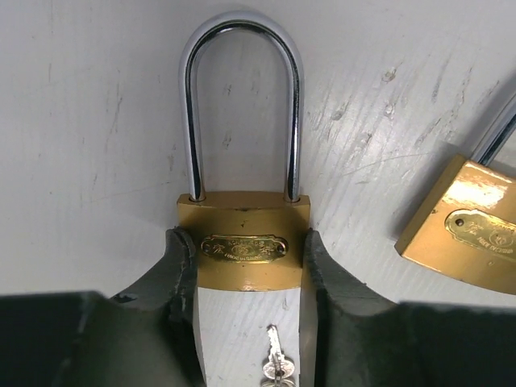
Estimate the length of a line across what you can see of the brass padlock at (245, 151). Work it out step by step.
Real size ≈ 4.6 cm
Opposite edges: (185, 151), (299, 151)
Size in pixels = 299 - 185 = 114 px
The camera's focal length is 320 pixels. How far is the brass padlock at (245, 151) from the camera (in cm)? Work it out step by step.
Depth = focal length × real size / size in pixels = 320 × 4.6 / 114 = 12.9 cm
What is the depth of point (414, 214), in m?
0.147
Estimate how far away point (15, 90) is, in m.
0.123
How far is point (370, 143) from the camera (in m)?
0.132
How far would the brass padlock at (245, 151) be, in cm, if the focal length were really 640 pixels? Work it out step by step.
Depth = focal length × real size / size in pixels = 640 × 4.6 / 114 = 25.8 cm
